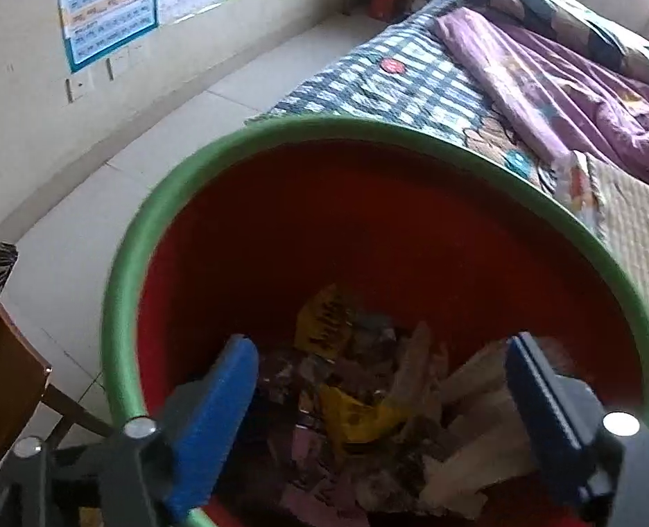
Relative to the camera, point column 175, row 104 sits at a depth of 160.5 cm.
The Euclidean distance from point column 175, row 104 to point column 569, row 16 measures 162.1 cm.
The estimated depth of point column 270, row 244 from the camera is 24.8 cm.
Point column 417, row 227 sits 26.2 cm from the camera.
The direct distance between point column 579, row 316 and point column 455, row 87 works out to 100.8 cm.
